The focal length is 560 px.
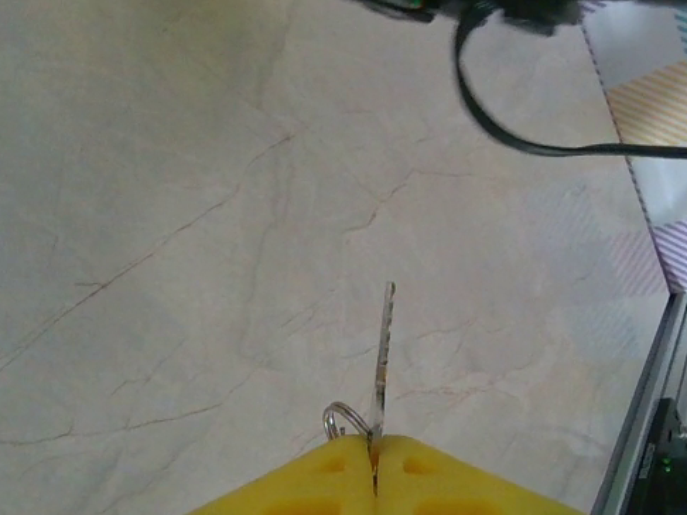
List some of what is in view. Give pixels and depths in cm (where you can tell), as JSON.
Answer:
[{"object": "key", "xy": [383, 361]}, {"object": "table", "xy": [142, 201], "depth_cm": 17.2}]

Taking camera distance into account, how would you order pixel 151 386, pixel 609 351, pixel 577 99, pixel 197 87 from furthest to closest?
1. pixel 577 99
2. pixel 609 351
3. pixel 197 87
4. pixel 151 386

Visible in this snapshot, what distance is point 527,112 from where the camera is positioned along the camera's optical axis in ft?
1.350

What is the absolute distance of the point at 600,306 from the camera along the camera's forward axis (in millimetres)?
435

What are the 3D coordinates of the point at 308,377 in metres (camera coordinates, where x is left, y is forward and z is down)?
(0.012, 0.204, 0.044)

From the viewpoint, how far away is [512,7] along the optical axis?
128mm

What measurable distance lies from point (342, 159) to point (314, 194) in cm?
2.7

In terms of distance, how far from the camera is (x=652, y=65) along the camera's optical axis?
1.984ft

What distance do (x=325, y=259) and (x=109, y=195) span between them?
0.285ft

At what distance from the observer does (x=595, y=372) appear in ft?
1.316

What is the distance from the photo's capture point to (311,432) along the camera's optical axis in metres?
0.200

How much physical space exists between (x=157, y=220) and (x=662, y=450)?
0.450 metres

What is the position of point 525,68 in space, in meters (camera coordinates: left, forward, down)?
(-0.142, 0.426, -0.148)

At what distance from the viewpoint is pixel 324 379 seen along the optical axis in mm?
210

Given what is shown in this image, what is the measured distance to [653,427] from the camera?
1.499ft

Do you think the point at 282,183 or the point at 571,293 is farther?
the point at 571,293

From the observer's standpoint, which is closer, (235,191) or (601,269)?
(235,191)

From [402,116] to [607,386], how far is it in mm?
272
